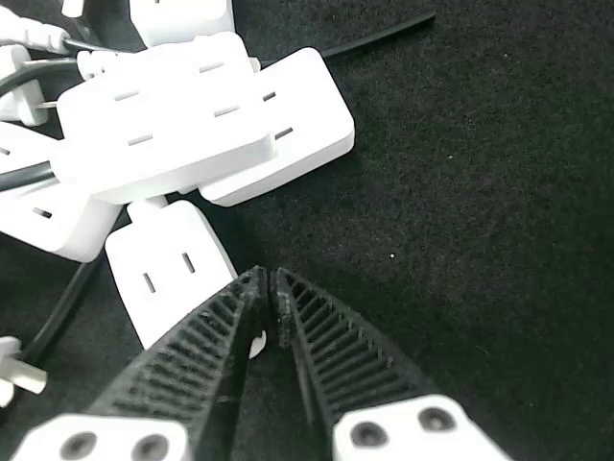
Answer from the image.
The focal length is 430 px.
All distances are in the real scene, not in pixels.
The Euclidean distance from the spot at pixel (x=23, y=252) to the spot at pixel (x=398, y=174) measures 124 mm.
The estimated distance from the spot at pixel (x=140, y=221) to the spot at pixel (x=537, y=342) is 125 mm.
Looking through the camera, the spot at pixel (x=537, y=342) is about 135 mm away.
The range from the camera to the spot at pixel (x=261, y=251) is 140 mm.
